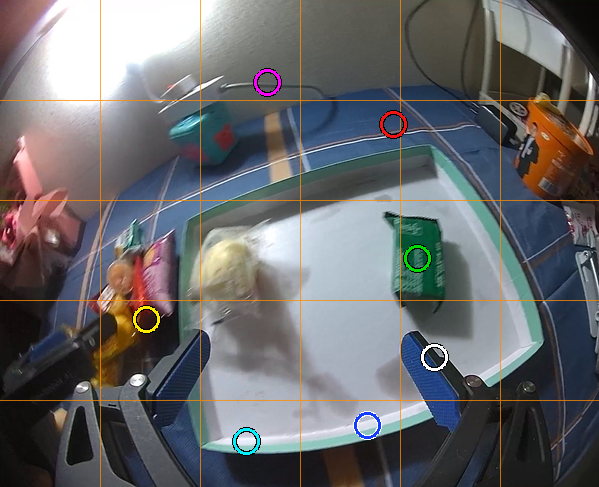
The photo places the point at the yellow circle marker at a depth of 181 mm.
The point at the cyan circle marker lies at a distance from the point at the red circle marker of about 415 mm.
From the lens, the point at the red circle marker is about 275 mm away.
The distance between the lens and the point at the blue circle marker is 135 mm.
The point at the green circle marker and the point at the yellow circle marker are 245 mm apart.
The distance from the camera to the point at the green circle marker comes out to 157 mm.
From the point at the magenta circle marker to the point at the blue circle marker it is 478 mm.
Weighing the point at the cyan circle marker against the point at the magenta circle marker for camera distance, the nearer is the point at the cyan circle marker.
